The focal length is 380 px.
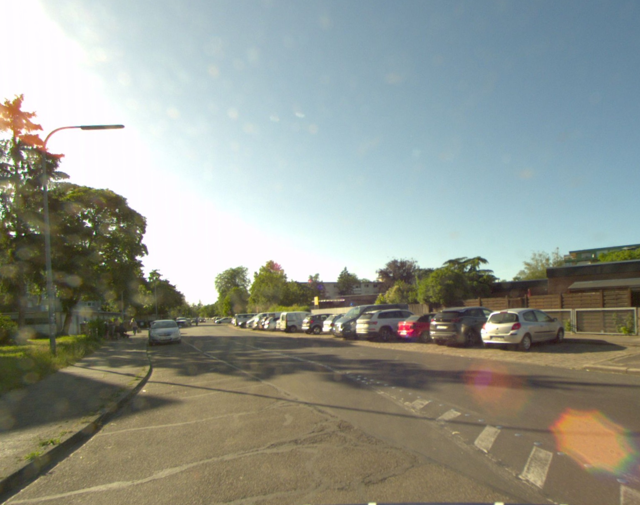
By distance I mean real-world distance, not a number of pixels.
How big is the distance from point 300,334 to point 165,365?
1672 cm

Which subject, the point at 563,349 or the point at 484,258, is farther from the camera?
the point at 484,258

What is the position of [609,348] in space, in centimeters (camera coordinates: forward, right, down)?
(1162, 1028, 331)

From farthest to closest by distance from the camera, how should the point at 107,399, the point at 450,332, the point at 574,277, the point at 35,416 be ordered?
the point at 574,277 → the point at 450,332 → the point at 107,399 → the point at 35,416

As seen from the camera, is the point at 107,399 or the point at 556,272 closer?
the point at 107,399

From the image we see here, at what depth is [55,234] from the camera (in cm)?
3019

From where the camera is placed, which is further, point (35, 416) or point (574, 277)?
point (574, 277)

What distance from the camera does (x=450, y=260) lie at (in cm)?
3148

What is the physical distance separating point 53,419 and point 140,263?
35070mm

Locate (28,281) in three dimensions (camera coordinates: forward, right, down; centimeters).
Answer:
(3013, -2041, 240)

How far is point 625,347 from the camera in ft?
37.2

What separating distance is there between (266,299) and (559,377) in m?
68.4

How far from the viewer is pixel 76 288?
29324 mm

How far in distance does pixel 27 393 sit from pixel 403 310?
15.4 meters

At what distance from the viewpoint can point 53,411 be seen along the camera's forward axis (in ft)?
23.9

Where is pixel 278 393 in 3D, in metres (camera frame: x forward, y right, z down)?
(7.85, -0.86, 3.03)

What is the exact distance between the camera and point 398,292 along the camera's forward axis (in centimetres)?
2907

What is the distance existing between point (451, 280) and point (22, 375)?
21.4m

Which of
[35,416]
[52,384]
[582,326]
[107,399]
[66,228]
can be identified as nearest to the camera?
[35,416]

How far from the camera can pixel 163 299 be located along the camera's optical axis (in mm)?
83086

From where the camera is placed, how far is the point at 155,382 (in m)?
10.5

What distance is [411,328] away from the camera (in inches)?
665

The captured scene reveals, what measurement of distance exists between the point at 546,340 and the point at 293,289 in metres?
62.6
